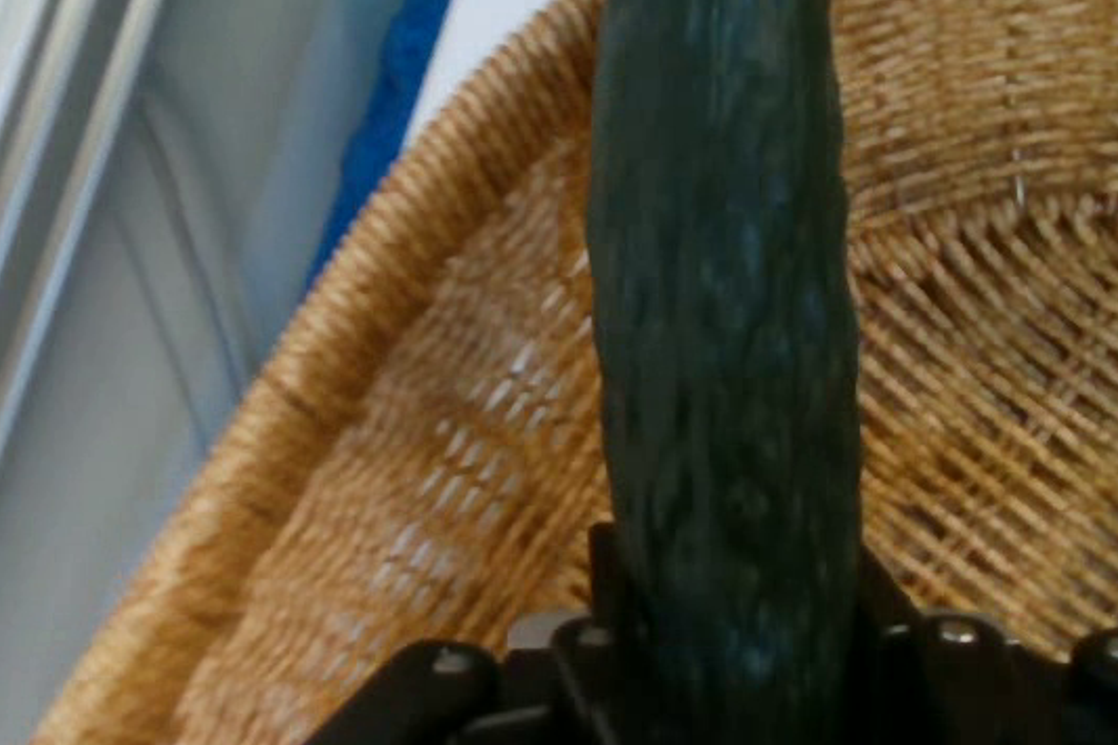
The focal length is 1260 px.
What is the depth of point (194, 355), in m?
0.629
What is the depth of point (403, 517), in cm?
24.2
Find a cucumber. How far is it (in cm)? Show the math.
Position in the image: (726, 330)
Edge pixels: (594, 341), (856, 323)
Size in the image = sqrt((856 - 594)^2 + (341 - 323)^2) = 263 px
Real size ≈ 2.9 cm
Depth = focal length * real size / size in the image = 1260 * 2.9 / 263 = 13.9 cm
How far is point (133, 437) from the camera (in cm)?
60.5
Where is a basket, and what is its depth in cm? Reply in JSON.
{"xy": [399, 487], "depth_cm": 23.9}
